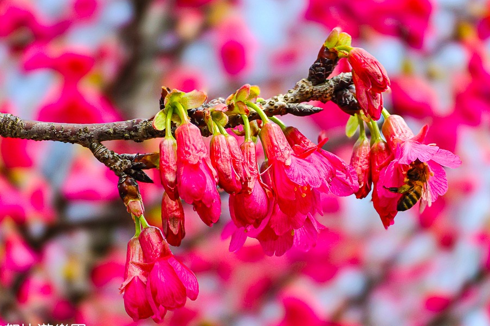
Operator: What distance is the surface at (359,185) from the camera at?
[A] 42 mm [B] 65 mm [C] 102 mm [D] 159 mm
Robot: D
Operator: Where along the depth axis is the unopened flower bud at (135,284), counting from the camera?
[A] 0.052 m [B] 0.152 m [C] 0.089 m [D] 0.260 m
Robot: B
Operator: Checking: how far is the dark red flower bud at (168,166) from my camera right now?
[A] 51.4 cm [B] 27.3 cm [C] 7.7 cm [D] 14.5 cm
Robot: D
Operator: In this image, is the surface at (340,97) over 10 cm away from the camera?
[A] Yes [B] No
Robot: A
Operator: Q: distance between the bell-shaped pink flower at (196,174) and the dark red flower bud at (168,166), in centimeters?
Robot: 0.8 cm
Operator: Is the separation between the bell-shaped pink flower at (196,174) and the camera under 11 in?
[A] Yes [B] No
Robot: A
